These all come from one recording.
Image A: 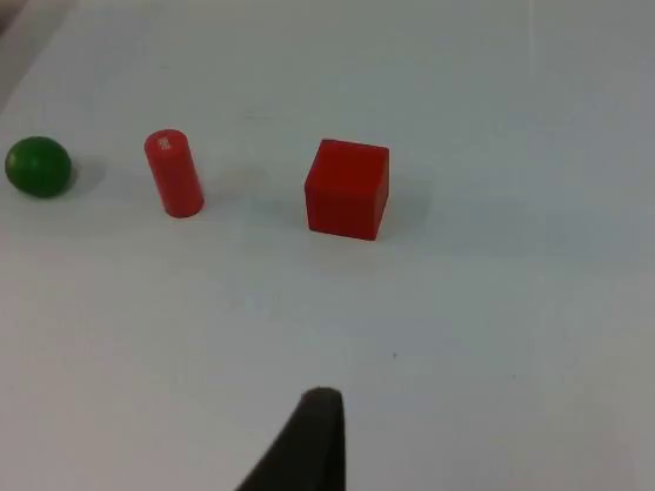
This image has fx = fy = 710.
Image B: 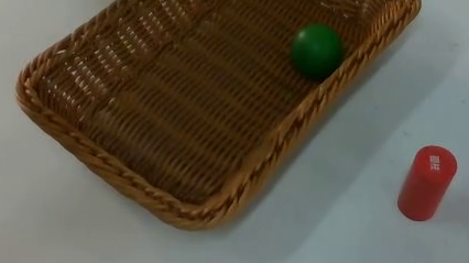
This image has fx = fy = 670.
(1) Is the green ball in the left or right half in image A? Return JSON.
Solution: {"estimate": "left"}
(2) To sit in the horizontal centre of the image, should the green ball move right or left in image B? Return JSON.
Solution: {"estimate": "left"}
